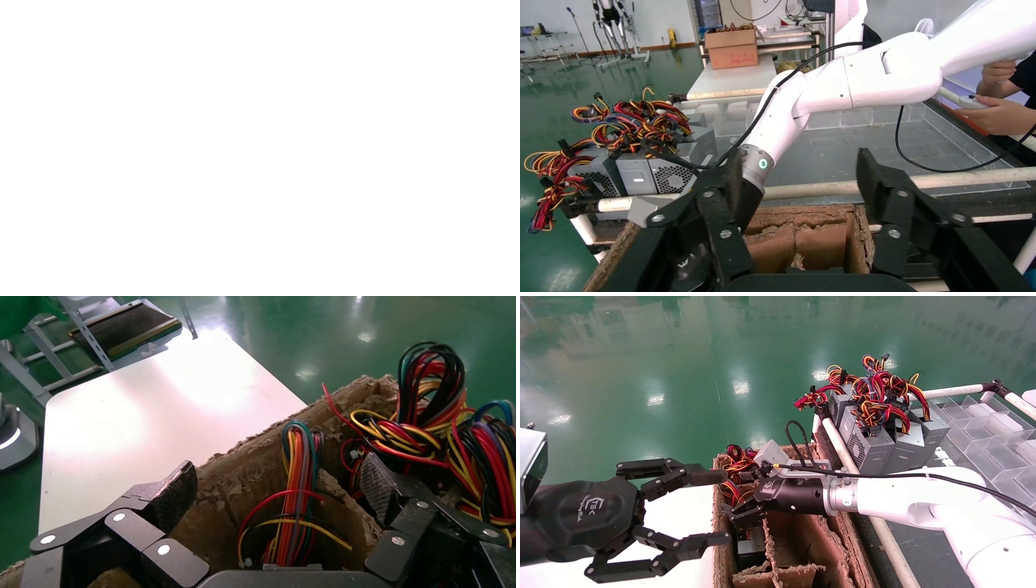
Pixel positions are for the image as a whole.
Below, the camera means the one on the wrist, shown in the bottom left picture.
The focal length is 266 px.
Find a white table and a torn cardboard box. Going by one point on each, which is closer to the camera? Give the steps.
White table: pixel (152, 417), depth ≈ 66.2 cm
Torn cardboard box: pixel (244, 472), depth ≈ 17.8 cm
Depths: 17.8 < 66.2
Closer to the camera: torn cardboard box
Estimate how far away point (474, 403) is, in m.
1.47
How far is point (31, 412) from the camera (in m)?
1.93
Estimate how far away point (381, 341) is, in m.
1.96
